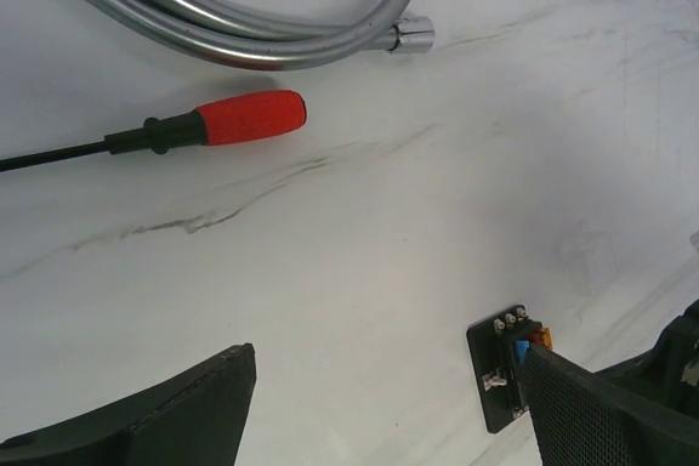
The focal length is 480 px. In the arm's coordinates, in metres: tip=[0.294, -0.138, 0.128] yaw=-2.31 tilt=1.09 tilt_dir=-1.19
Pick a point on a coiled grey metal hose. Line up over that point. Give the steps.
Coiled grey metal hose: pixel (220, 33)
Where the gripper would land: (226, 338)
Offset right in the picture ≈ -0.012 m
Offset up in the picture ≈ 0.150 m
Picture right, in the arm's axes = (cos(yaw), sin(yaw)) = (cos(-2.31), sin(-2.31)) = (-0.674, -0.739)
Picture up, in the arm's axes = (-sin(yaw), cos(yaw)) = (0.739, -0.674)
Move = offset right * picture right + offset up * picture up = -0.012 * (-0.674, -0.739) + 0.150 * (0.739, -0.674) = (0.119, -0.092) m
New position = tip + move = (0.294, -0.138) + (0.119, -0.092) = (0.413, -0.230) m
Length of the move = sqrt(0.119^2 + (-0.092)^2) = 0.150 m
Already lined up (within 0.02 m)? 0.150 >= 0.02, so no
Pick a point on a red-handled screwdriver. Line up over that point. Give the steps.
Red-handled screwdriver: pixel (268, 114)
Where the gripper would land: (226, 338)
Offset right in the picture ≈ 0.012 m
Offset up in the picture ≈ 0.114 m
Picture right, in the arm's axes = (cos(yaw), sin(yaw)) = (cos(-2.31), sin(-2.31)) = (-0.674, -0.739)
Picture up, in the arm's axes = (-sin(yaw), cos(yaw)) = (0.739, -0.674)
Move = offset right * picture right + offset up * picture up = 0.012 * (-0.674, -0.739) + 0.114 * (0.739, -0.674) = (0.076, -0.086) m
New position = tip + move = (0.294, -0.138) + (0.076, -0.086) = (0.370, -0.224) m
Length of the move = sqrt(0.076^2 + (-0.086)^2) = 0.115 m
Already lined up (within 0.02 m)? 0.115 >= 0.02, so no
